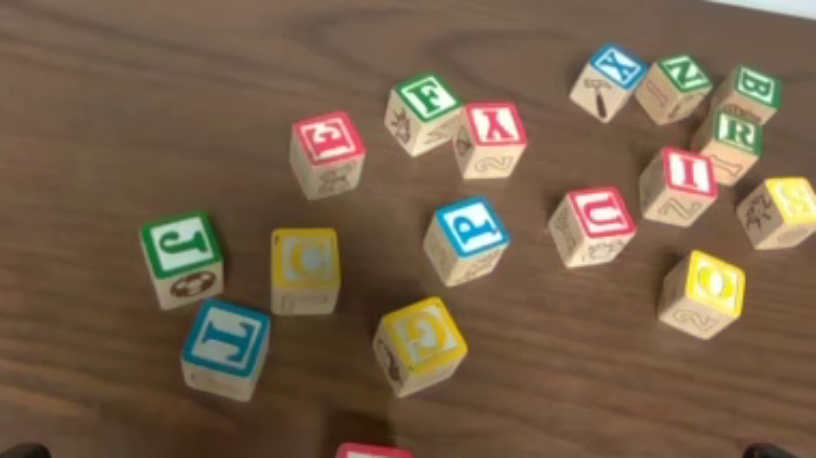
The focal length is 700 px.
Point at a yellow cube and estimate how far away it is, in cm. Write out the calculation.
Location: (703, 289)
Edge pixels: (687, 334), (718, 258)
Size in the image = sqrt((718 - 687)^2 + (334 - 258)^2) = 82 px
Actual size ≈ 4.2 cm
Distance from the camera = focal length * actual size / size in the image = 700 * 4.2 / 82 = 35.9 cm
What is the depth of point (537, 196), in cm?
40.0
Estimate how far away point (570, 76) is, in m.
0.457
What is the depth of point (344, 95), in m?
0.414
